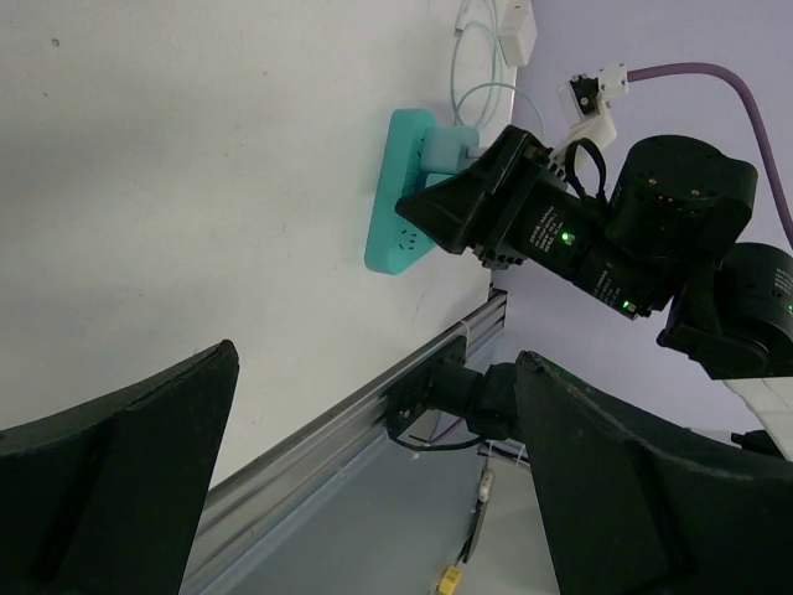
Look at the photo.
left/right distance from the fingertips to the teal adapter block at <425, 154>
0.029 meters to the right
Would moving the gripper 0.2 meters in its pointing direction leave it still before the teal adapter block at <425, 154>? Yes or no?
yes
